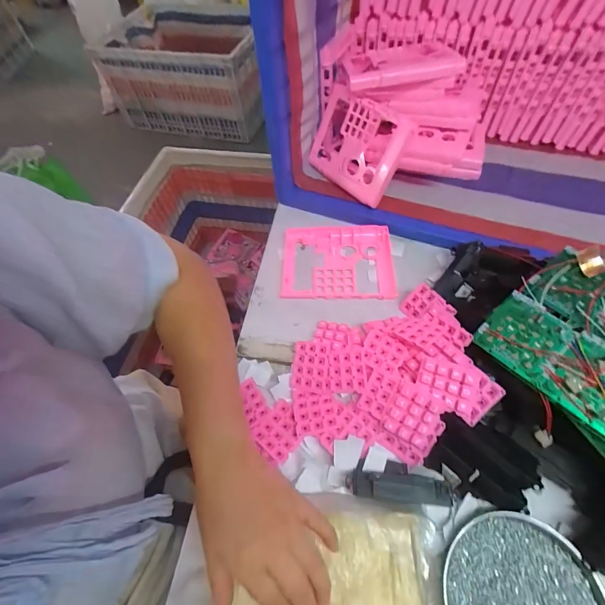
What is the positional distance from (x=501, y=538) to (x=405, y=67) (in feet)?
1.943

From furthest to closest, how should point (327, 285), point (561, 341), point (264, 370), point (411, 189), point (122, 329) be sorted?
point (411, 189) > point (327, 285) > point (264, 370) > point (561, 341) > point (122, 329)

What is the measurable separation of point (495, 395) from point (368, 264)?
0.250 metres

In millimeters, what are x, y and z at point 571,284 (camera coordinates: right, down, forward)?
(293, -20, 359)

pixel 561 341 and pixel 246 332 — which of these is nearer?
pixel 561 341

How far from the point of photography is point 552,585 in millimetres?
292

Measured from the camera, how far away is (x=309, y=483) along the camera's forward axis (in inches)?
14.24

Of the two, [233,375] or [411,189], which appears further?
[411,189]

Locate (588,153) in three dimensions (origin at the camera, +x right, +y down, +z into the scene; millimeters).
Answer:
(503, -262, 579)

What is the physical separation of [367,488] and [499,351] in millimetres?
204

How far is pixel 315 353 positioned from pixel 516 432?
0.227 meters

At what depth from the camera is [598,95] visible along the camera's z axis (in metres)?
0.520

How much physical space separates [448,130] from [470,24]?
181 millimetres

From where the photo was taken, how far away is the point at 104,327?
292mm

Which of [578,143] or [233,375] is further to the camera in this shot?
[578,143]

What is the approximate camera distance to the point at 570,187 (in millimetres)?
559

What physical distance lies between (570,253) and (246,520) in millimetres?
434

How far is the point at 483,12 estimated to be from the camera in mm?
515

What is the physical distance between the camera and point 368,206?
0.549m

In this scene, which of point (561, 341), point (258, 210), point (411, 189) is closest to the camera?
point (561, 341)

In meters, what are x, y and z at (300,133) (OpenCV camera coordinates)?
(-0.004, -0.278, 0.544)

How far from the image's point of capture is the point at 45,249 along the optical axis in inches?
9.22

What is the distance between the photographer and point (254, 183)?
1185mm
